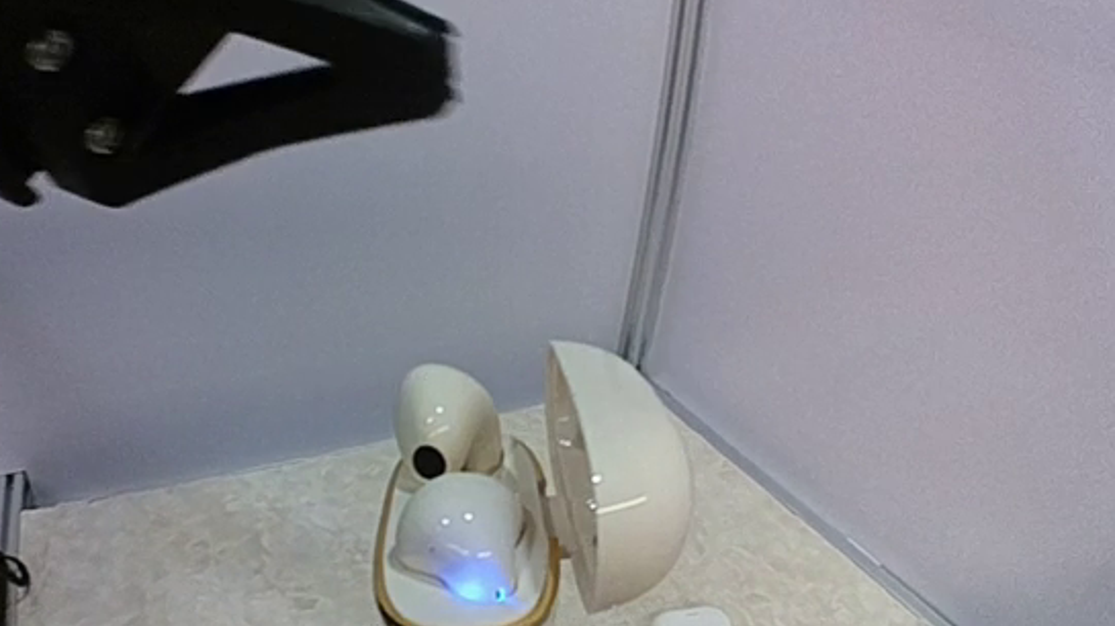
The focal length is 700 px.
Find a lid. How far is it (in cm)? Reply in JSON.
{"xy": [620, 504], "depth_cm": 7.2}
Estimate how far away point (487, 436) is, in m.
0.099
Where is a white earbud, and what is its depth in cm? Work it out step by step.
Location: (463, 524)
Edge pixels: (399, 521), (517, 546)
Size in pixels = sqrt((517 - 399)**2 + (546 - 521)**2) = 121 px
Physical size ~ 1.4 cm
Depth = focal length * physical size / size in pixels = 700 * 1.4 / 121 = 8.1 cm
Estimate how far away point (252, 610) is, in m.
0.493
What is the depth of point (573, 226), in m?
0.768
